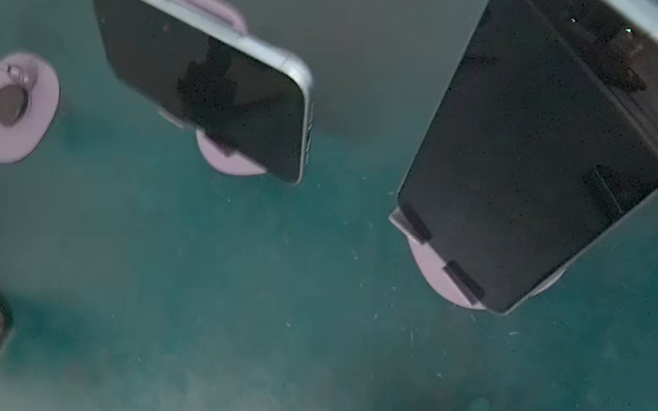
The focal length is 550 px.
pixel column 645, row 247 depth (from camera) ... 0.310 metres
lens-to-pixel column 206, row 159 distance ... 0.368 metres
farther item, pixel column 578, row 35 vs pixel column 405, row 152 ... pixel column 405, row 152
extra depth of pixel column 123, row 100 over pixel column 411, row 263 ... 0.065 metres
